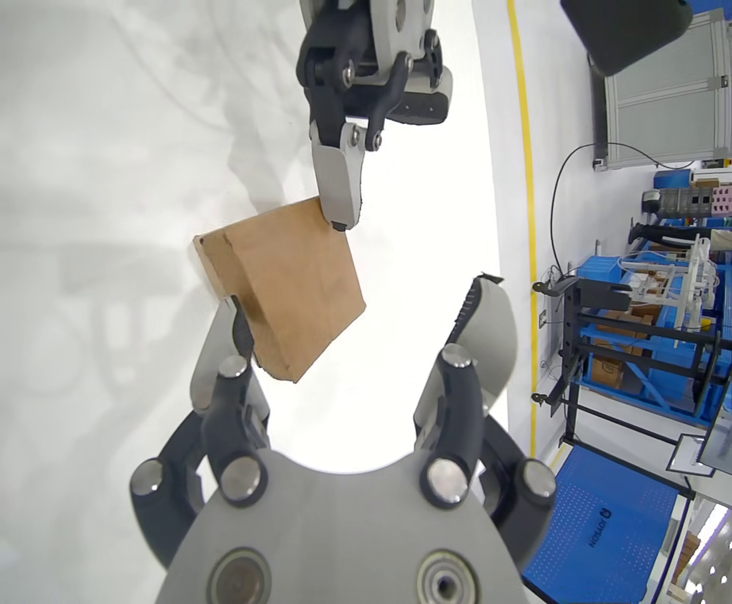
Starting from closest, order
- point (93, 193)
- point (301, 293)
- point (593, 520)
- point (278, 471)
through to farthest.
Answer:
1. point (278, 471)
2. point (301, 293)
3. point (93, 193)
4. point (593, 520)

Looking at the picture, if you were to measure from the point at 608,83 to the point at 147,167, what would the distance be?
334.7cm

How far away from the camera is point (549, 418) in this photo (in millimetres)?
2615

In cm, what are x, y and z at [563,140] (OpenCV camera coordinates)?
(154.4, -112.0, 188.9)

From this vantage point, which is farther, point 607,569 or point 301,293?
point 607,569

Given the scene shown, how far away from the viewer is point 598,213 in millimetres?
2538

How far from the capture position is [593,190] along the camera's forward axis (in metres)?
2.381

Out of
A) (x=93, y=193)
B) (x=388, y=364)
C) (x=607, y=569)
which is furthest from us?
(x=607, y=569)

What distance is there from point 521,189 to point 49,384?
205.7cm

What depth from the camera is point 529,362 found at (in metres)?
2.085

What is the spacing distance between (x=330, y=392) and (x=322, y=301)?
0.580 feet

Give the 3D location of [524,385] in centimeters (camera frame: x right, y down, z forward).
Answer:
(135.5, 72.1, 210.3)

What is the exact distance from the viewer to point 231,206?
8.40 inches

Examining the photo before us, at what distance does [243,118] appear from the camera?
0.675ft

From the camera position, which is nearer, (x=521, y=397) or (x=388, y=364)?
(x=388, y=364)

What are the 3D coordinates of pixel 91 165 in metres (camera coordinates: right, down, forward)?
(-0.164, -0.081, 0.166)

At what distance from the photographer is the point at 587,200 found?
2.316m

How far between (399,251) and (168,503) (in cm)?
28.0

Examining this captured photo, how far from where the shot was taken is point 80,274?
174mm

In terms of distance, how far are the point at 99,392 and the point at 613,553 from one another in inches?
140.30

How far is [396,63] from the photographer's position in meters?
0.114

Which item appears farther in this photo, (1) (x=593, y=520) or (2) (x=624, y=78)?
(1) (x=593, y=520)

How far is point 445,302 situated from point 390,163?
190 millimetres
